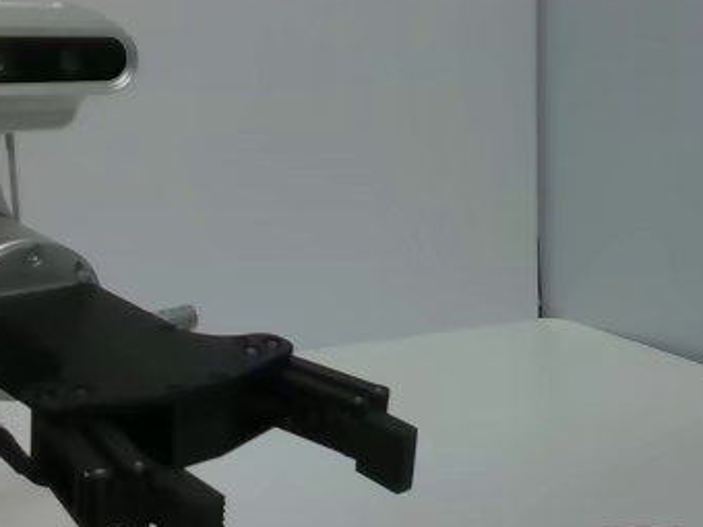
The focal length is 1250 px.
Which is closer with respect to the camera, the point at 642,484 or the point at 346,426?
the point at 346,426

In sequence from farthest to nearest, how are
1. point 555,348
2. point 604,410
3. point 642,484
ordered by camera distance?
point 555,348, point 604,410, point 642,484

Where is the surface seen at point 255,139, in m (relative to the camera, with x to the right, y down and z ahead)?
(-0.068, -0.088, 0.883)

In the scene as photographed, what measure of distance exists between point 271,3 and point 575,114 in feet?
0.807

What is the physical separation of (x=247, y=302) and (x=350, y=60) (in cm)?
19.0

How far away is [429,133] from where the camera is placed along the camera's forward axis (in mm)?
939

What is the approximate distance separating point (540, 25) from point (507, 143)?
0.310 ft

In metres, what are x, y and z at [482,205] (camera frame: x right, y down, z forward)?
(0.102, -0.045, 0.969)

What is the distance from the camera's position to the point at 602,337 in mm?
931

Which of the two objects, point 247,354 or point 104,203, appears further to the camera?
point 104,203

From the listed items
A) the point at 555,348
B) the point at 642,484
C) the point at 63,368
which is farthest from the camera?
the point at 555,348

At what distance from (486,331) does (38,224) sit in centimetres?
34.5

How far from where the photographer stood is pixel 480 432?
722 mm

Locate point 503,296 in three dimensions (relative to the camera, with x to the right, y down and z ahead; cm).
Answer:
(12.1, 2.6, 99.1)

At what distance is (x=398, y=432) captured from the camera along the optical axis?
38.7 centimetres

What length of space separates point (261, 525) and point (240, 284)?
1.062ft

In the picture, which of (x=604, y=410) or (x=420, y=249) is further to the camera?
(x=420, y=249)

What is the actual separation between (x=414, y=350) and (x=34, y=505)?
356mm

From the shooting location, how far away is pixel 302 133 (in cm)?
89.7

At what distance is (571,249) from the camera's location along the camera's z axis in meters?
0.970

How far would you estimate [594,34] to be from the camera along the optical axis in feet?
2.979

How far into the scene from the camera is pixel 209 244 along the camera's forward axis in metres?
0.883

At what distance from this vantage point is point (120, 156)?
0.848 metres
